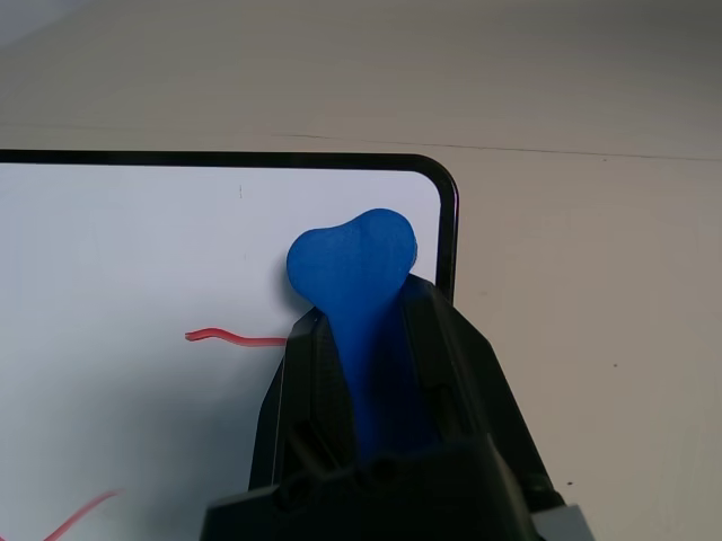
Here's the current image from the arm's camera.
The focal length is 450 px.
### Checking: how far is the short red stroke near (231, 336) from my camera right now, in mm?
approximately 161 mm

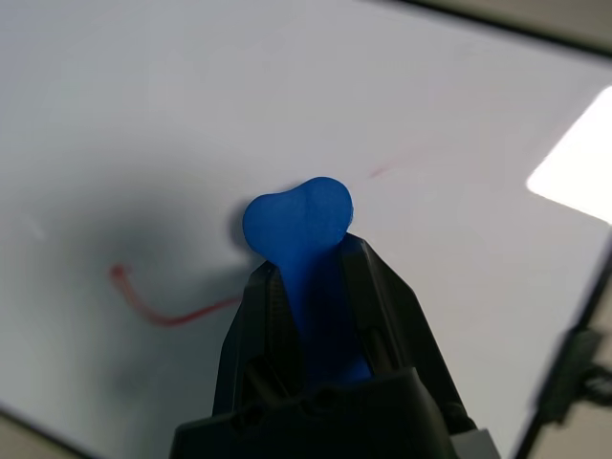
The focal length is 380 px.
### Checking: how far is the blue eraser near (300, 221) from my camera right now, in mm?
approximately 125 mm

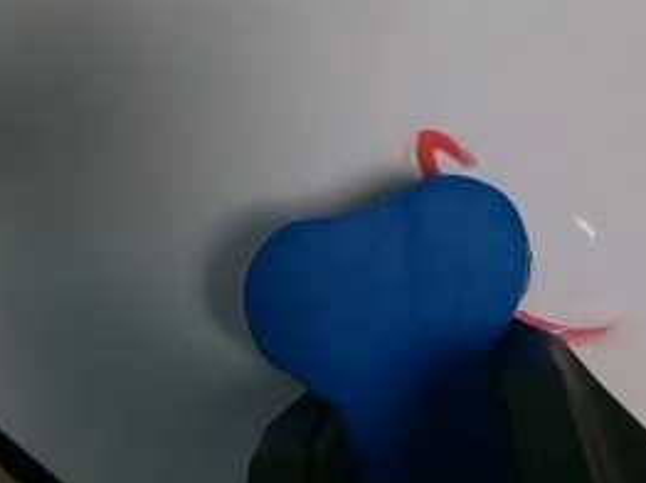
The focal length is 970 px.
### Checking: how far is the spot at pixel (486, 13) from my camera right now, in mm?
approximately 148 mm

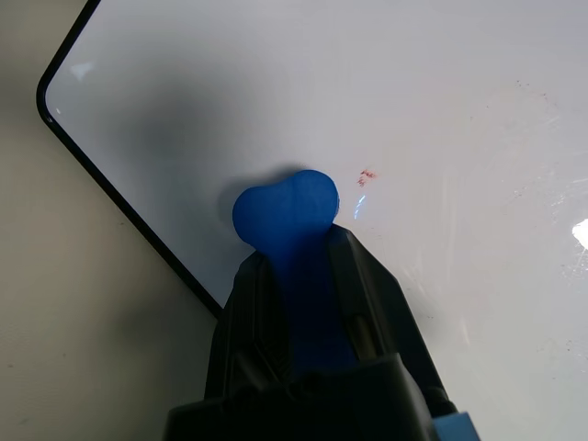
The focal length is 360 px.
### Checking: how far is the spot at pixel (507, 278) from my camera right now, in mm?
approximately 142 mm

